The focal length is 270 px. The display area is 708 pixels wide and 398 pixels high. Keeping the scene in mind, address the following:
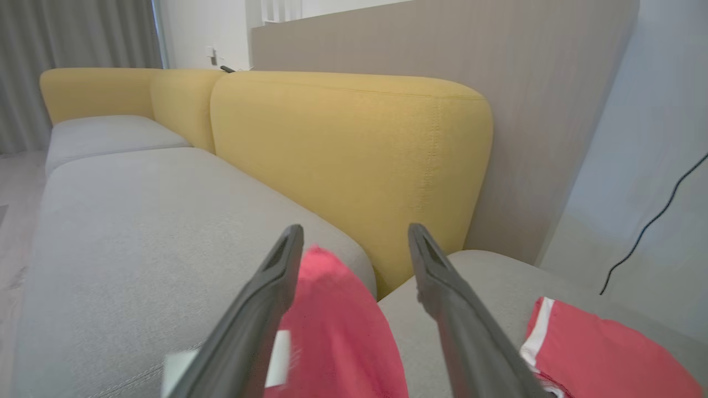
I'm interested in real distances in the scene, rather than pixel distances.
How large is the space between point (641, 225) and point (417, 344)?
0.628 meters

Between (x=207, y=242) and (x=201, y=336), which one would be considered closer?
(x=201, y=336)

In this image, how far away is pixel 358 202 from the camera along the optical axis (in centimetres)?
65.1

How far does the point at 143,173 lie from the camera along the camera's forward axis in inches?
32.61

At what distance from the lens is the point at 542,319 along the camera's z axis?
333 millimetres

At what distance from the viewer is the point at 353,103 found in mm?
624

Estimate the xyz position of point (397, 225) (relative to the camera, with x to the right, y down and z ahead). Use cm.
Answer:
(9.6, 3.2, 59.5)

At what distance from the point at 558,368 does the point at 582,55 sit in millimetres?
595

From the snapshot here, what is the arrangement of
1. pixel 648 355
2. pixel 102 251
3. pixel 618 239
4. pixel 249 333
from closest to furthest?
pixel 249 333
pixel 648 355
pixel 102 251
pixel 618 239

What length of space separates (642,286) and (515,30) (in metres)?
0.666

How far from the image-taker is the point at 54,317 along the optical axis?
13.91 inches

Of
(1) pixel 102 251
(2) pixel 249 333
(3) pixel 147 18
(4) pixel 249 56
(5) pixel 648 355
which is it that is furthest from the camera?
(3) pixel 147 18

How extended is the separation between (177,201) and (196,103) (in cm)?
83.0

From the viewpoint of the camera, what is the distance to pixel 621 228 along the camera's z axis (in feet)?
1.960

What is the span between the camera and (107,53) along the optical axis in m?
2.320

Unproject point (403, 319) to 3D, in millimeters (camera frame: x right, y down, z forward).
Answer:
(70, 155, 380)

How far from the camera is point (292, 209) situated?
716mm

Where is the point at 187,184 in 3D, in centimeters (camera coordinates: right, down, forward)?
(-47.8, -7.4, 76.9)

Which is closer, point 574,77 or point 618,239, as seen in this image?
point 574,77

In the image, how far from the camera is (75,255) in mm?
463

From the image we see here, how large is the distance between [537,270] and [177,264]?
67.4 centimetres

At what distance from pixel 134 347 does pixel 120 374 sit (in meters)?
0.032

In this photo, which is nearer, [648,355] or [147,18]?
[648,355]
